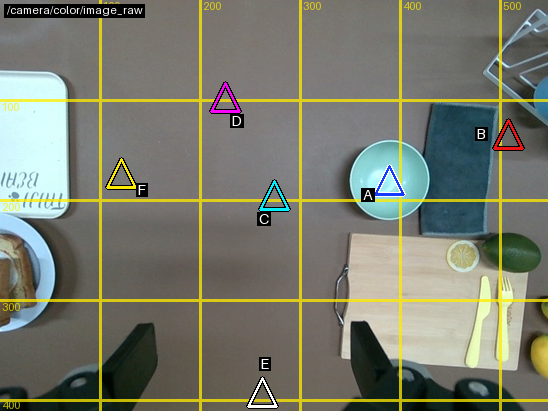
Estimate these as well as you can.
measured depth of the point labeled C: 60.9 cm
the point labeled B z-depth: 59.5 cm
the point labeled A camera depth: 59.3 cm
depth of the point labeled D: 59.9 cm
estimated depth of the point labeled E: 63.2 cm
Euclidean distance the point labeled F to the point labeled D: 23.8 cm
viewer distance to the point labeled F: 61.2 cm
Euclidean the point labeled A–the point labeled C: 21.1 cm
